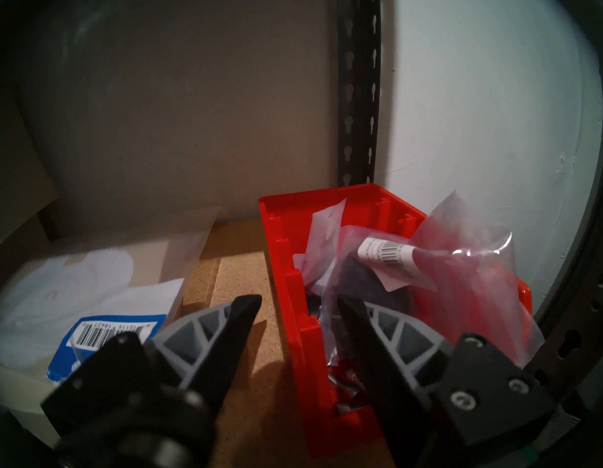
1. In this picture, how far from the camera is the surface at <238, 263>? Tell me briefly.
The surface at <238, 263> is at a depth of 24.1 centimetres.
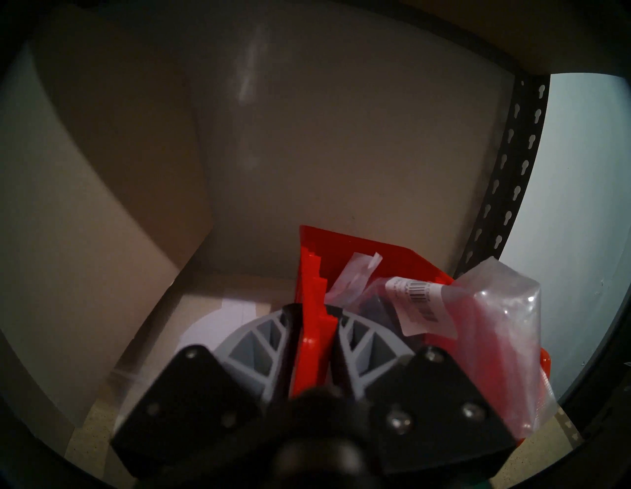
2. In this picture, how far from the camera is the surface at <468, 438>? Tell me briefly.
The surface at <468, 438> is at a depth of 4.4 centimetres.
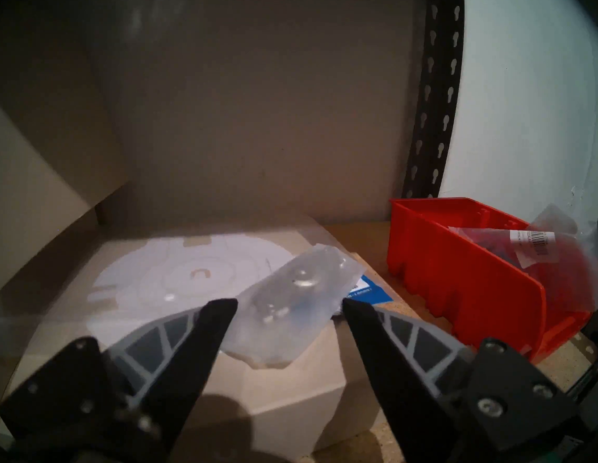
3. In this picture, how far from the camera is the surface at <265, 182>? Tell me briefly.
The surface at <265, 182> is at a depth of 34.4 centimetres.
